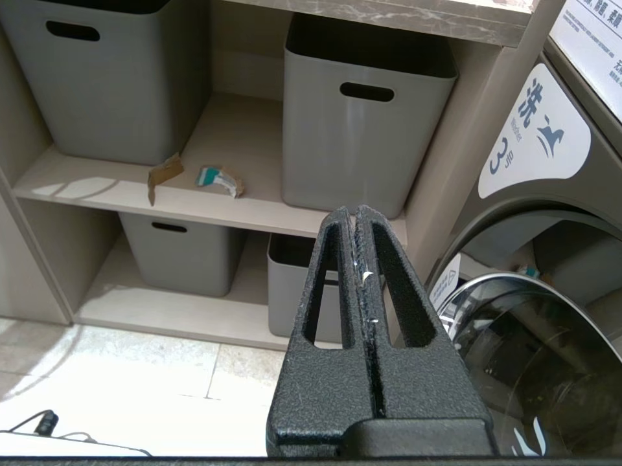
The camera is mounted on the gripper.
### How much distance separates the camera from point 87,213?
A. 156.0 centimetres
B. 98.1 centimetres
B

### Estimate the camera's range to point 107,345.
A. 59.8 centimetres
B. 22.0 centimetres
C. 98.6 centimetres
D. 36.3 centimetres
C

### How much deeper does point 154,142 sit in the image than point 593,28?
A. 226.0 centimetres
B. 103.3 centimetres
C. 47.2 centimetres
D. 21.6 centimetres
C

